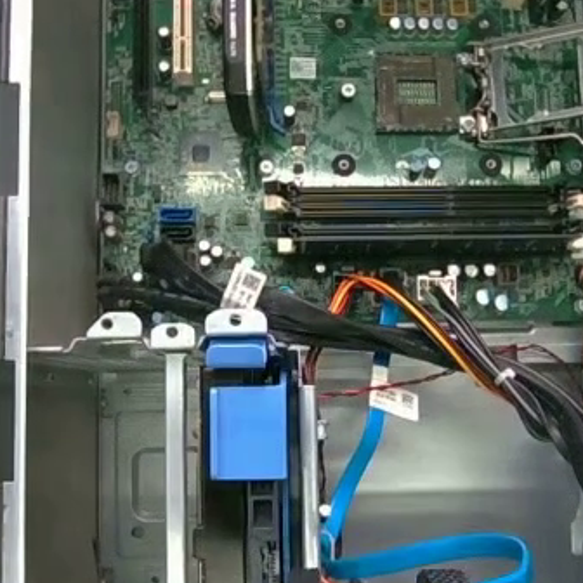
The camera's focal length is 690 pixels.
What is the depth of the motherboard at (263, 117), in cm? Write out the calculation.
Real span: about 22.0 cm
Edges: (104, 117), (552, 117)
Apparent span = 552 - 104 = 448 px
Distance = focal length * real span / apparent span = 690 * 22.0 / 448 = 33.9 cm
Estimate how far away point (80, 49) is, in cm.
30.4
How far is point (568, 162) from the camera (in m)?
0.350
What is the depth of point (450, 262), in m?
0.337
